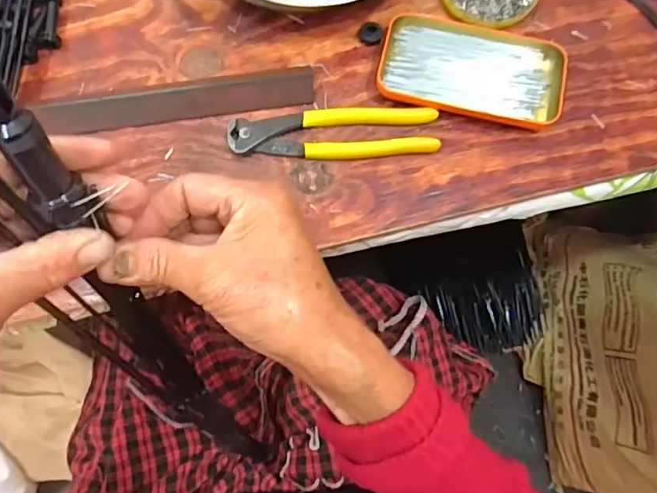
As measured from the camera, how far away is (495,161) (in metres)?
0.44

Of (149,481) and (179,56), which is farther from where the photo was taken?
(149,481)

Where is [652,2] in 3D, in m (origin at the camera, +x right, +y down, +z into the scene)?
(0.280, -0.212, 0.478)

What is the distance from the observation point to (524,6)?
459 millimetres

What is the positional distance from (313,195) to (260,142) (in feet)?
0.20

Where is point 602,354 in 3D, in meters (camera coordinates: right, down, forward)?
(0.475, 0.187, 0.982)

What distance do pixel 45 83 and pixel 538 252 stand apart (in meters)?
1.01

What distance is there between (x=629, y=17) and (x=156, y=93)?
1.331 ft

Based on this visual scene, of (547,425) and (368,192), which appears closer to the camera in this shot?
(368,192)

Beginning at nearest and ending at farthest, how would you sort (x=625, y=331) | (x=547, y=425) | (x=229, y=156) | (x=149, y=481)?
(x=229, y=156) < (x=149, y=481) < (x=625, y=331) < (x=547, y=425)

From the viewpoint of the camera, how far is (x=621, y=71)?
1.508 feet

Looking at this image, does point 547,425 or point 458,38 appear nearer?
point 458,38

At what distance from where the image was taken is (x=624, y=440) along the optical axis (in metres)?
0.95

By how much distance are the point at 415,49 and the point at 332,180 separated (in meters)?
0.14

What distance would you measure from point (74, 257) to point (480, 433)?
3.741 feet

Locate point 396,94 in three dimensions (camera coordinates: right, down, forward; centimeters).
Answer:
(5.4, -12.3, 43.2)

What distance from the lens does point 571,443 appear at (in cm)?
105.4

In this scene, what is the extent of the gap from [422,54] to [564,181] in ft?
0.51

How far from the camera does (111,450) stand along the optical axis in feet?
1.66

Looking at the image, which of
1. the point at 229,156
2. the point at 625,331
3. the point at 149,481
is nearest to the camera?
the point at 229,156

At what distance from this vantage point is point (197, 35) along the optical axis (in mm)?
445

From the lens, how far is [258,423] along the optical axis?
547 mm

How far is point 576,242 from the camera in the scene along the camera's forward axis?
3.547 ft
